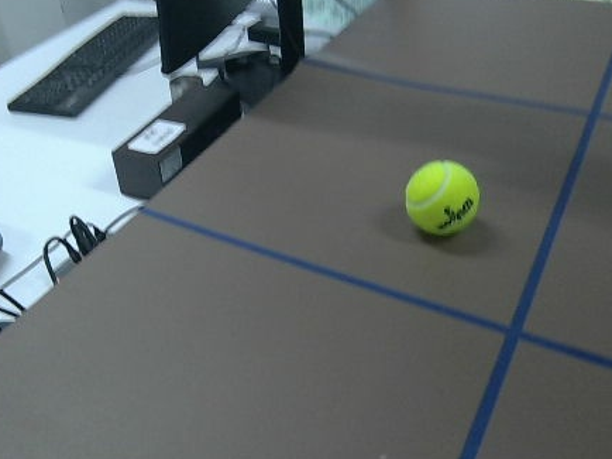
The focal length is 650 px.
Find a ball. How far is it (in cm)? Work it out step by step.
Pixel: (443, 189)
Edges: (442, 161), (442, 235)
Size in pixels = 235 − 161 = 74 px
Actual size ≈ 7.0 cm
Depth = focal length × actual size / size in pixels = 650 × 7.0 / 74 = 61.5 cm
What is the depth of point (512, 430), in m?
0.471
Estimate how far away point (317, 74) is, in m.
0.953
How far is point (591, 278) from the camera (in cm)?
58.4
